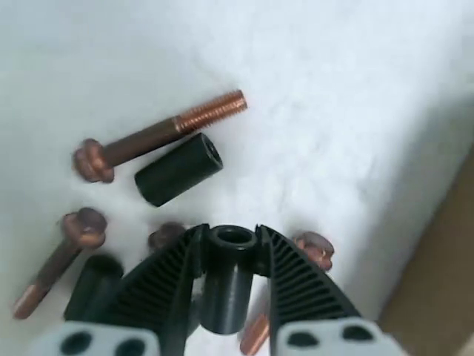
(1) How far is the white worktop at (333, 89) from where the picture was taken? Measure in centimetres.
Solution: 13.8 centimetres
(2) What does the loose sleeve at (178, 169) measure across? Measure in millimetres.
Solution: 17 millimetres
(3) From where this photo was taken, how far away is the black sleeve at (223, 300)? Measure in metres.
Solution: 0.122 metres
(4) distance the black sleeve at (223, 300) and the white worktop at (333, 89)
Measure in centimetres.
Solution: 9.4 centimetres
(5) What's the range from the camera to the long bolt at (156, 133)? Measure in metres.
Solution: 0.136 metres
